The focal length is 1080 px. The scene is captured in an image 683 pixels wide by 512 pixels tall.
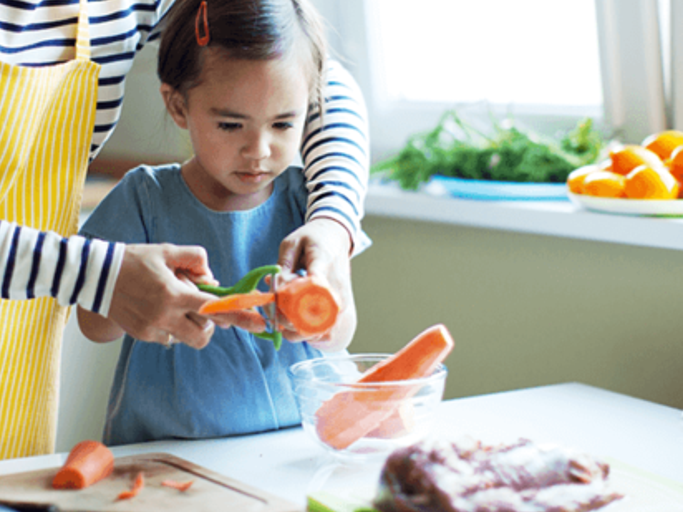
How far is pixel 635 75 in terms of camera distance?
5.72ft

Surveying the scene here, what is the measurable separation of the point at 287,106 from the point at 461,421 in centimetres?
39

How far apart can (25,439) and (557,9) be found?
120 centimetres

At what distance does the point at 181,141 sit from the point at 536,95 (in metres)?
0.75

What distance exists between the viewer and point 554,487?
2.97 feet

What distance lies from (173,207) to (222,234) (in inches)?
2.8

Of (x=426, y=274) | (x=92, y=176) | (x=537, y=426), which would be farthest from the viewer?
(x=92, y=176)

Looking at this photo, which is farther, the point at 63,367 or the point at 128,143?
the point at 128,143

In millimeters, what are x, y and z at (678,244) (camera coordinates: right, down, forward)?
(430, -15, 1426)

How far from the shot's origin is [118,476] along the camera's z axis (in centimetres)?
96

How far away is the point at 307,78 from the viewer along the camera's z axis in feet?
4.01

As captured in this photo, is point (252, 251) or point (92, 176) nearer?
point (252, 251)

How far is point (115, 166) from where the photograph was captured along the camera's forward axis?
253cm

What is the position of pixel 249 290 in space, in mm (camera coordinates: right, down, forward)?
(-87, 33, 1017)

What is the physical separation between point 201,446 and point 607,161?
79 cm

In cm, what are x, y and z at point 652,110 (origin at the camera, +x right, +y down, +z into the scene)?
(49, -23, 174)

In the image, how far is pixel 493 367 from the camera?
180cm

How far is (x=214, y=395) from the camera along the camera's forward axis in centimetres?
124

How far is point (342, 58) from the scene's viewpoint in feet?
7.11

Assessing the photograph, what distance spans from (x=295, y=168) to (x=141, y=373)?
32cm

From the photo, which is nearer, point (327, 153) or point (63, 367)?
point (327, 153)

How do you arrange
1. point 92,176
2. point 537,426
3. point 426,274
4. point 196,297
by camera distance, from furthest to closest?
point 92,176 → point 426,274 → point 537,426 → point 196,297

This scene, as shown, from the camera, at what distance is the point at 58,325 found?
1.28 meters
